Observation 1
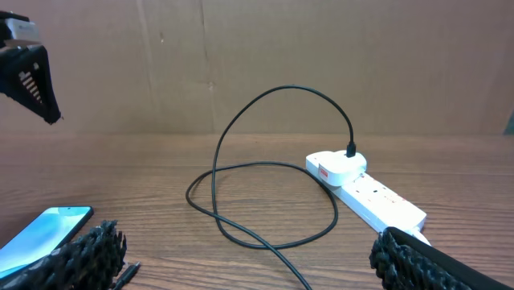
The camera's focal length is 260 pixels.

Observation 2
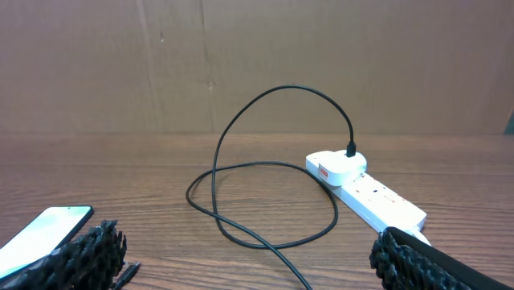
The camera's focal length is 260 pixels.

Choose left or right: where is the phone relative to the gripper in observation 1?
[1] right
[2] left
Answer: [2]
